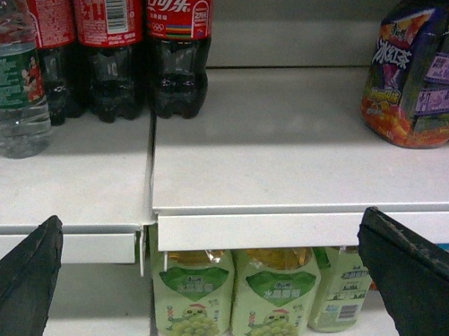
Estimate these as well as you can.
(1) What's the sideways correction so the jaws line up with the purple pack near 414,63?
A. left by 22.3cm B. right by 22.3cm
Solution: B
